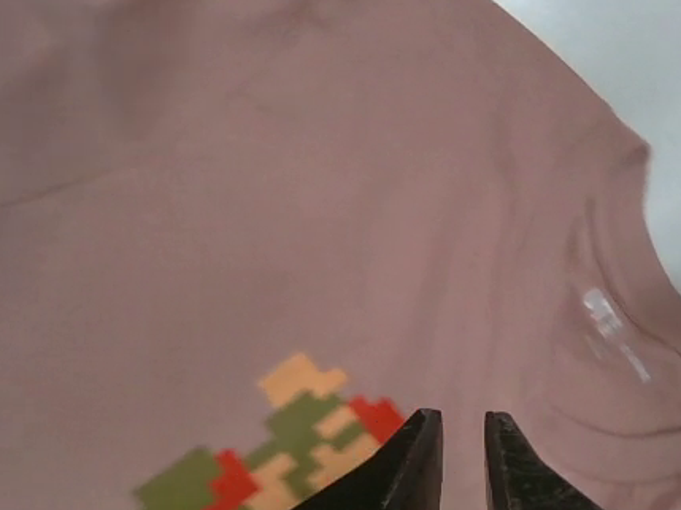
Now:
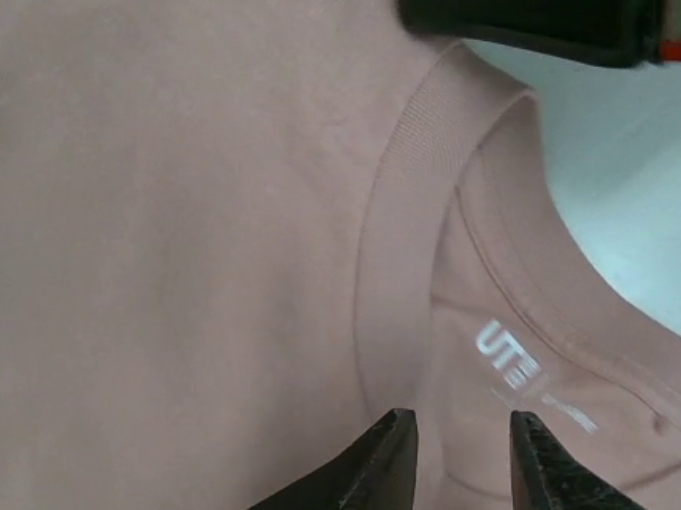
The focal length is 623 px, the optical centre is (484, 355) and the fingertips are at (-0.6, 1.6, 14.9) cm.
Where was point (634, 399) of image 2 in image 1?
[680, 360]
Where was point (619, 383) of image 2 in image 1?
[673, 346]
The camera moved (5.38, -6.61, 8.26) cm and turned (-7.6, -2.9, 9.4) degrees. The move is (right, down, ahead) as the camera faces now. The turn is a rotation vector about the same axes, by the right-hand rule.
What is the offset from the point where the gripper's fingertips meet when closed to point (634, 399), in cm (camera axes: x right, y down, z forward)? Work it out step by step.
Same point in image 1: (680, 360)
Lens distortion: small
Without the rotation = (680, 360) rotated by (7.6, 2.9, -9.4) degrees = (709, 241)
Shift in y = 241 - 399 = -158 px
Pixels from centre = 241 - 355 = -114 px
Depth = (focal length · move down - pixels from centre · move ahead) / shift = (623 · (-6.61) - (-114) · 8.26) / (-158) = (-4118.03 - (-941.64)) / (-158) = -3176.39 / (-158) = 20.1 cm
Right of the camera = (x - centre x) · depth / focal length = (634 - 484) · 20.1 / 623 = 4.8 cm
Down from the camera = (y - centre y) · depth / focal length = (399 - 355) · 20.1 / 623 = 1.4 cm
From the fingertips = (right, down, depth) - fingertips = (4.8, 1.4, 20.1) - (-0.6, 1.6, 14.9) = (5.4, -0.2, 5.2) cm
Is that point where the fingertips would close? no
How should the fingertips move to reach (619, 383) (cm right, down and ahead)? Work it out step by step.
Same point in image 1: (673, 346)
Lens distortion: small
Without the rotation = (673, 346) rotated by (7.6, 2.9, -9.4) degrees = (700, 228)
Shift in y = 228 - 383 = -155 px
Pixels from centre = 228 - 355 = -127 px
Depth = (focal length · move down - pixels from centre · move ahead) / shift = (623 · (-6.61) - (-127) · 8.26) / (-155) = (-4118.03 - (-1049.02)) / (-155) = -3069.01 / (-155) = 19.8 cm
Right of the camera = (x - centre x) · depth / focal length = (619 - 484) · 19.8 / 623 = 4.3 cm
Down from the camera = (y - centre y) · depth / focal length = (383 - 355) · 19.8 / 623 = 0.9 cm
From the fingertips = (right, down, depth) - fingertips = (4.3, 0.9, 19.8) - (-0.6, 1.6, 14.9) = (4.9, -0.7, 4.9) cm
Is that point where the fingertips would close? no
